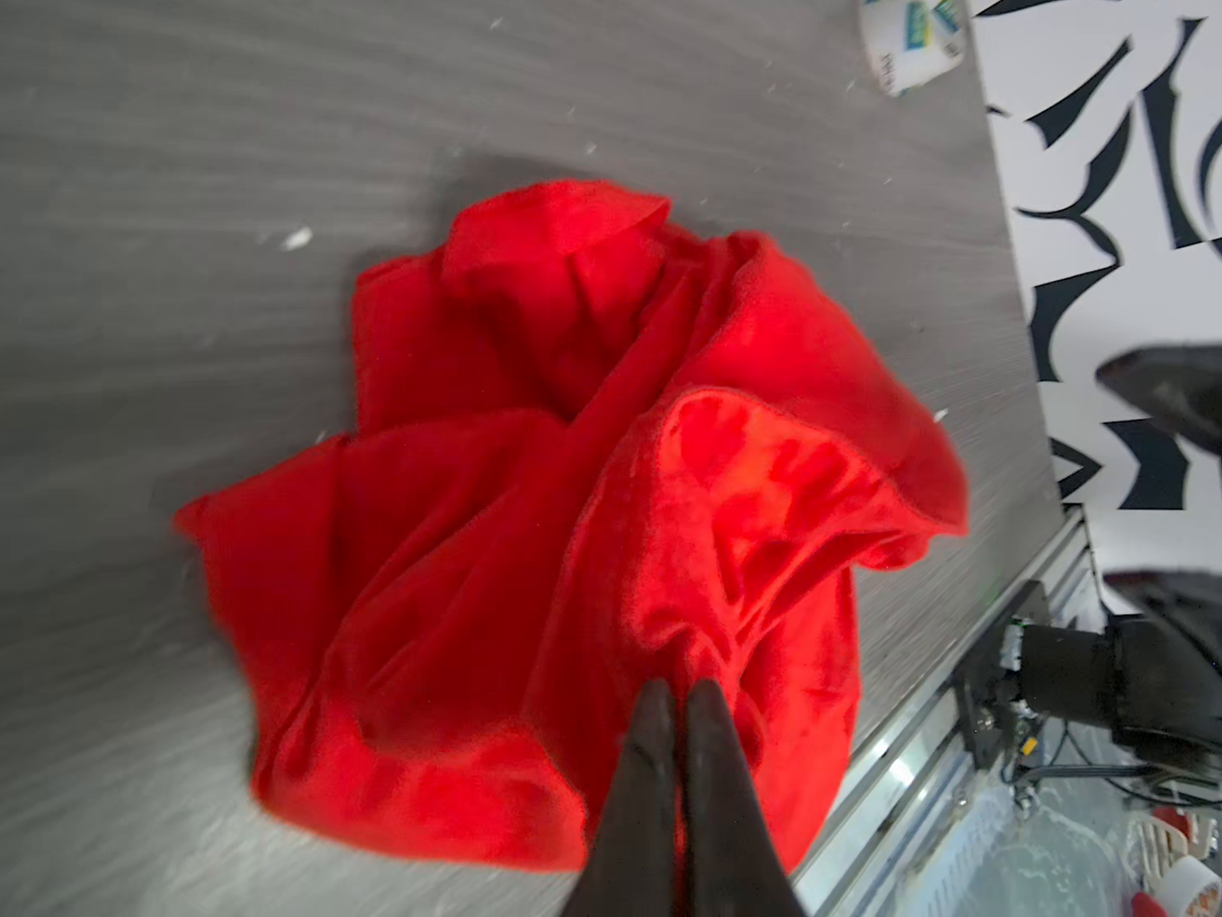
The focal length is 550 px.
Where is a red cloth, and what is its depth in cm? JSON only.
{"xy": [477, 523], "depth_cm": 15.2}
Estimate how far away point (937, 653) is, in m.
0.384
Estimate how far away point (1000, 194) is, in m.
0.627
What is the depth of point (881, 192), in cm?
42.3
